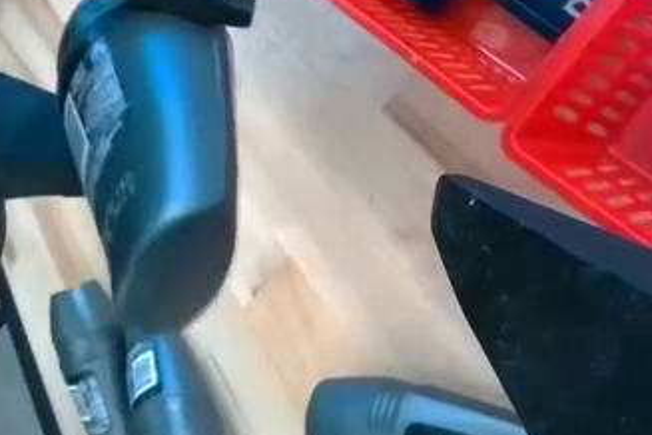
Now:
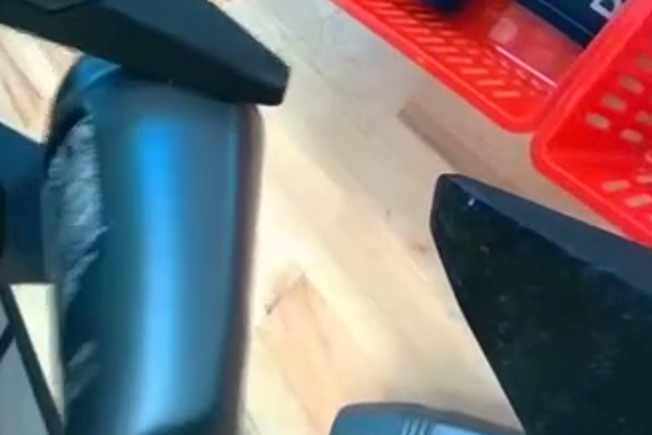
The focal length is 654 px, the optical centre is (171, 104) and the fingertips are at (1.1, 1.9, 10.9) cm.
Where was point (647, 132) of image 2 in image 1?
[610, 126]
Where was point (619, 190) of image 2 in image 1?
[581, 176]
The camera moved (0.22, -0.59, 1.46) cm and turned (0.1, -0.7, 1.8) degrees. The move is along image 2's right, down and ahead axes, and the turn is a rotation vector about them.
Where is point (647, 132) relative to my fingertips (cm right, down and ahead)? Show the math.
Match in image 1: (610, 126)
Lens distortion: small
With the camera's turn undone = (610, 126) rotated by (-0.1, 0.7, -1.8) degrees = (622, 113)
Disparity in x = 622 - 647 = -25 px
Pixels from centre = 622 - 171 = 451 px
Depth = (focal length * move right - pixels from centre * move ahead) / disparity = (654 * 0.22 - 451 * 1.46) / (-25) = (143.88 - 658.46) / (-25) = -514.58 / (-25) = 20.6 cm
Right of the camera ~ 15.2 cm
Down from the camera ~ 0.9 cm
From the fingertips = (right, down, depth) - fingertips = (15.2, 0.9, 20.6) - (1.1, 1.9, 10.9) = (14.1, -1.0, 9.7) cm
If I closed now, would that point be between the fingertips? no
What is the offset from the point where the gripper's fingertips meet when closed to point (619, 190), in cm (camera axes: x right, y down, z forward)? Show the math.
Match in image 1: (581, 176)
Lens distortion: small
With the camera's turn undone = (581, 176) rotated by (-0.1, 0.7, -1.8) degrees = (594, 165)
Disparity in x = 594 - 619 = -25 px
Pixels from centre = 594 - 171 = 423 px
Depth = (focal length * move right - pixels from centre * move ahead) / disparity = (654 * 0.22 - 423 * 1.46) / (-25) = (143.88 - 617.58) / (-25) = -473.7 / (-25) = 18.9 cm
Right of the camera ~ 13.1 cm
Down from the camera ~ 2.5 cm
From the fingertips = (right, down, depth) - fingertips = (13.1, 2.5, 18.9) - (1.1, 1.9, 10.9) = (12.0, 0.6, 8.0) cm
If I closed now, would that point be between the fingertips? no
